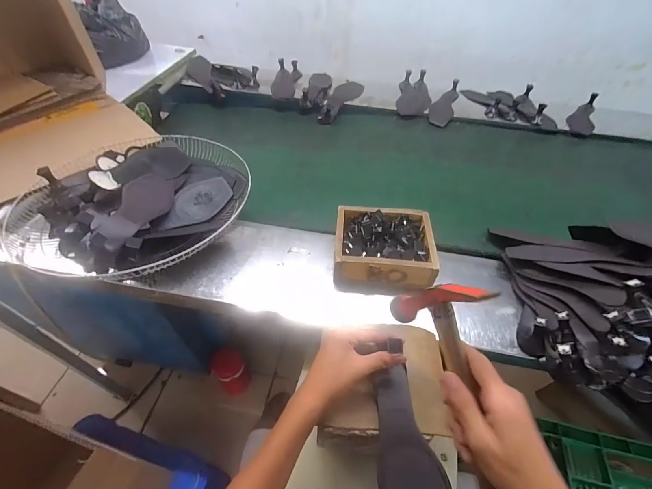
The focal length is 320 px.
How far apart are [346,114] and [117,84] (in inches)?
31.25

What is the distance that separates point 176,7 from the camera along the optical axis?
182.6 centimetres

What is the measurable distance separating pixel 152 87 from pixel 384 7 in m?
1.292

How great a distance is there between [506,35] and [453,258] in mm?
1714

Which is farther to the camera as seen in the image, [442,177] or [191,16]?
[191,16]

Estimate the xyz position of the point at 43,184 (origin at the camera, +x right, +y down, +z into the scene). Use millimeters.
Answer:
(-583, -124, 657)

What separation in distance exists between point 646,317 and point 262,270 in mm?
573

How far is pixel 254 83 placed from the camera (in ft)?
3.569

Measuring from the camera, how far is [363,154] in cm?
87.3

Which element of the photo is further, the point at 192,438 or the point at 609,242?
the point at 192,438

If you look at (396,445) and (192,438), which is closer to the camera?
(396,445)

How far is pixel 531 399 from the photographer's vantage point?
123.6 cm

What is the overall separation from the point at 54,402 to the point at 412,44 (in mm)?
2297

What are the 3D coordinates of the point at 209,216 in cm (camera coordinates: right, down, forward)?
(-23.6, -5.7, 64.4)

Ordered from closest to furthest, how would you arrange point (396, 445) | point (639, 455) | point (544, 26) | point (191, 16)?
point (396, 445), point (639, 455), point (544, 26), point (191, 16)

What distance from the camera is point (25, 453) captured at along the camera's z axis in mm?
680

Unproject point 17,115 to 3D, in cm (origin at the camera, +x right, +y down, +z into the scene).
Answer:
(-79.6, -33.2, 82.0)

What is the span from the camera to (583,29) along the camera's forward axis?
160.8cm

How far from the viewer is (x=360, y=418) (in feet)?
1.348

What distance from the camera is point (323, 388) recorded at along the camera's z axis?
15.24 inches

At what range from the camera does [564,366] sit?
1.476 ft

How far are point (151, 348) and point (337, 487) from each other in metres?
0.942

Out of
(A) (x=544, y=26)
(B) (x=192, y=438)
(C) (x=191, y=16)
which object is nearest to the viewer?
(B) (x=192, y=438)
